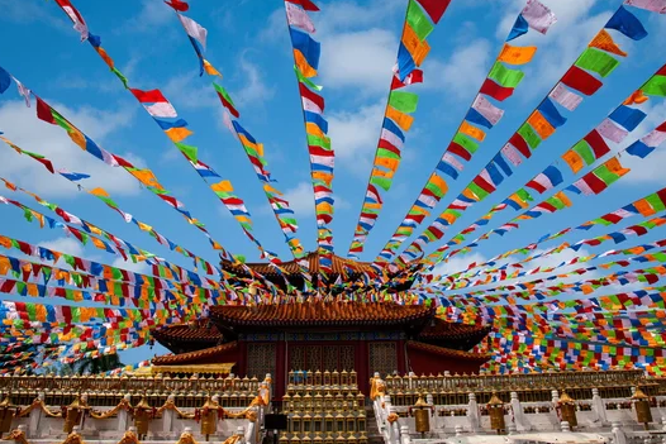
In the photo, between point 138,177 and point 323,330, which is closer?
point 138,177

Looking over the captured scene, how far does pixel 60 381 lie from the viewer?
13.0m

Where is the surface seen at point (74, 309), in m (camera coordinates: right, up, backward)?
(-7.55, -2.55, -14.23)

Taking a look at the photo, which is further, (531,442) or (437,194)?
(437,194)

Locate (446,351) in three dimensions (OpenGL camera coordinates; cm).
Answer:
(444, -506, -1891)

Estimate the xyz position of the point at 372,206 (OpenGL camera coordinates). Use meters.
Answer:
(1.02, 0.39, -12.34)

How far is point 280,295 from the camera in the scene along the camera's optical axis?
20.0m

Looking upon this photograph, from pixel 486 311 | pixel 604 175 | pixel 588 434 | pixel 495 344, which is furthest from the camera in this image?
pixel 495 344

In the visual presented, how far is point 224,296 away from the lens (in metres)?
16.1

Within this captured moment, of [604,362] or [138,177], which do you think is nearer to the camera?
[138,177]

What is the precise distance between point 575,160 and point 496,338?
52.8 ft

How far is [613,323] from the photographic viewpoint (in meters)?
15.8

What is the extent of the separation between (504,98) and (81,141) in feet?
24.0

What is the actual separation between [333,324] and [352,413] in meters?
7.45

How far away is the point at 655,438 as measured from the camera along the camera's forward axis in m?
9.43

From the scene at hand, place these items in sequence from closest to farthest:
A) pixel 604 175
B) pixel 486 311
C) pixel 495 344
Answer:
pixel 604 175, pixel 486 311, pixel 495 344

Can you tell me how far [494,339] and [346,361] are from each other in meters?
9.15

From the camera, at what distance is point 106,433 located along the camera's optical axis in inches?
404

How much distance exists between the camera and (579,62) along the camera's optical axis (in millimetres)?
7422

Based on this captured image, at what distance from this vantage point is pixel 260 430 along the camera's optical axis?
414 inches

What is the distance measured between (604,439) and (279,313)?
42.2 ft

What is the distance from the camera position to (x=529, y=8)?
6242 millimetres

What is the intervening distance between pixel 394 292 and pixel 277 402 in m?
8.31
